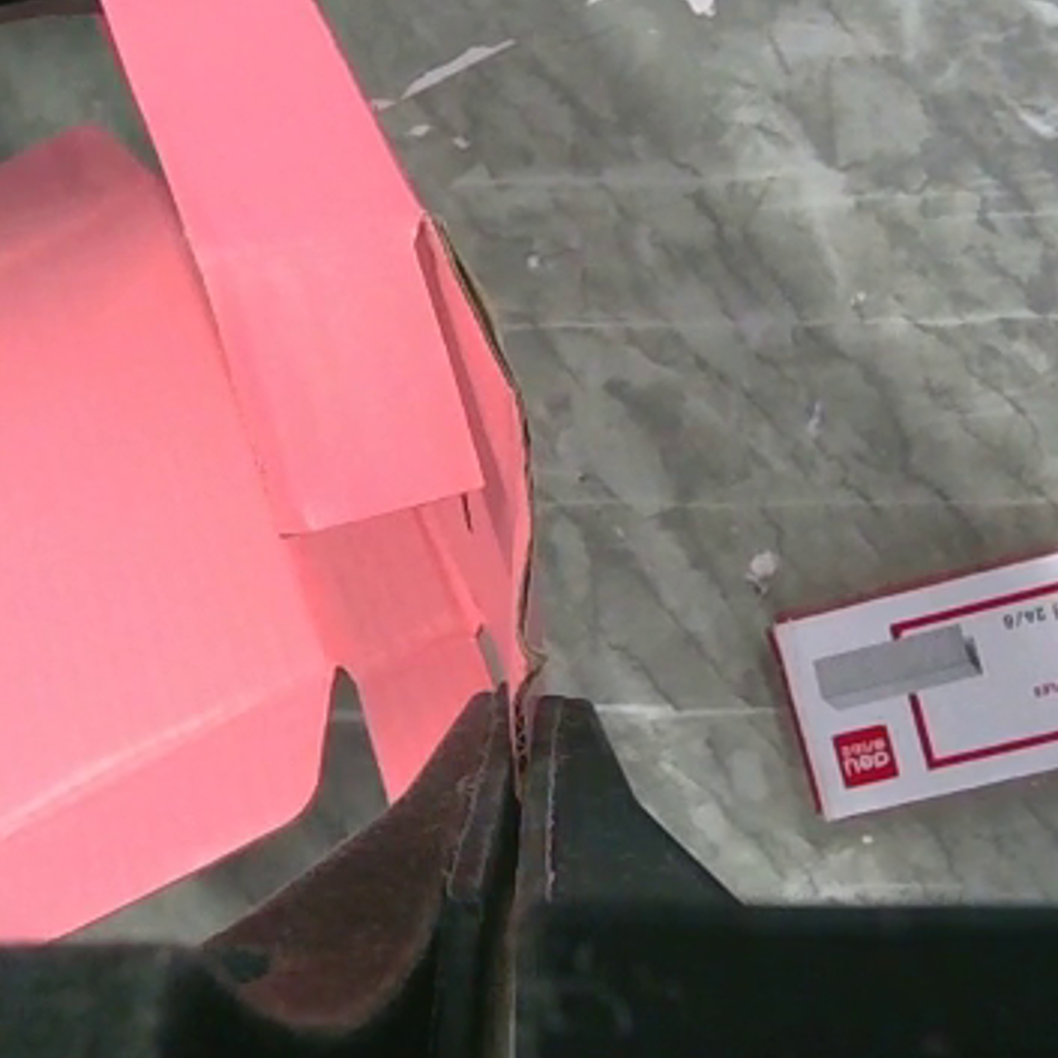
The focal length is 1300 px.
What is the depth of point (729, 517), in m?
0.25
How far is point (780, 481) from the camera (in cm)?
25.1
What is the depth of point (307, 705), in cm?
19.4
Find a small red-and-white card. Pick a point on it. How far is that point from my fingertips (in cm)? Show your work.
Where the fingertips would meet: pixel (536, 727), depth ~ 14.9 cm
Small red-and-white card: pixel (990, 675), depth ~ 23.0 cm
Ahead = object depth - fingertip depth = 23.0 - 14.9 = 8.1 cm
Right of the fingertips ~ 7.7 cm
Down from the fingertips ~ 0.1 cm
Distance = sqrt(ahead**2 + right**2 + down**2) = sqrt(8.1**2 + 7.7**2 + 0.1**2) = 11.2 cm
